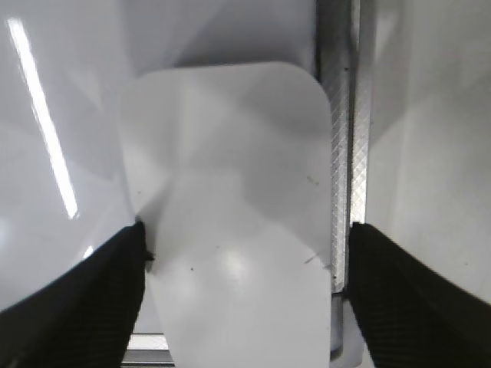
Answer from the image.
Input: does the eraser at (230, 192) fall within 3 cm of gripper tips
(Y/N)
Output: Y
